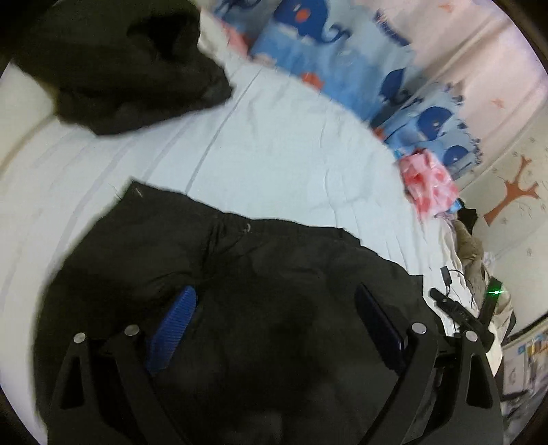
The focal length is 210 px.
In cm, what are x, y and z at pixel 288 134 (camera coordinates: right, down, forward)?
(3.5, -21.4, 44.5)

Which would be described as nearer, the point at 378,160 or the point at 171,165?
the point at 171,165

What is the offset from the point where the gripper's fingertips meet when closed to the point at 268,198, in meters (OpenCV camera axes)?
(-0.008, -0.079, 0.184)

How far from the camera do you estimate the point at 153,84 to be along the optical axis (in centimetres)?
20.0

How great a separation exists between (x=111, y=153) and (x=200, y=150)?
136 mm

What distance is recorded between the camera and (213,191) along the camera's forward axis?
0.876ft

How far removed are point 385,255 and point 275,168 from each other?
28.4 cm

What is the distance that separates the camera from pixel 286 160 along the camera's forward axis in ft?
1.286

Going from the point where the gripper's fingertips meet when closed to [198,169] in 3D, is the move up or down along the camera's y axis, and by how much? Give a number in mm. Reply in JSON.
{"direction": "up", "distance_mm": 116}

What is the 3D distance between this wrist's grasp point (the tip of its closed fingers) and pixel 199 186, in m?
0.181

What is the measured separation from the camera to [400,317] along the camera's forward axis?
0.250 ft

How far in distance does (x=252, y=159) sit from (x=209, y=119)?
12.0 cm

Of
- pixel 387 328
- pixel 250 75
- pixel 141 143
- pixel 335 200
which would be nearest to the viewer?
pixel 387 328

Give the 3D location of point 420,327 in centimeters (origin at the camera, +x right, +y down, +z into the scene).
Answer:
(6.0, 4.1, 6.4)

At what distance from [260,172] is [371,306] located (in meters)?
0.286

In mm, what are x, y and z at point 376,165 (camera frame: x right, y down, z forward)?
(331, -201, 599)

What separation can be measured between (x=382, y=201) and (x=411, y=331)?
0.513m

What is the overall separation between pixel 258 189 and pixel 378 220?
0.980 ft

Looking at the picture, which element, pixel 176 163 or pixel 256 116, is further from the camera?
pixel 256 116

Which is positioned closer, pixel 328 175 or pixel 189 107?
pixel 189 107

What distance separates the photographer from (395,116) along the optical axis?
72.3 centimetres

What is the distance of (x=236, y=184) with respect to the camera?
0.973 feet

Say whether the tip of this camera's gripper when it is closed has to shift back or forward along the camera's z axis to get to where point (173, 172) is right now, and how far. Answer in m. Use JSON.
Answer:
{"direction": "forward", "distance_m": 0.111}

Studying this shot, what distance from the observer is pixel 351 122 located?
0.653 metres

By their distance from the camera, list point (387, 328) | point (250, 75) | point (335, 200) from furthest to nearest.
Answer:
1. point (250, 75)
2. point (335, 200)
3. point (387, 328)

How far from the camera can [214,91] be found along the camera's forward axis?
33.2 cm

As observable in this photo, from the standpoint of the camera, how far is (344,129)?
0.596 metres
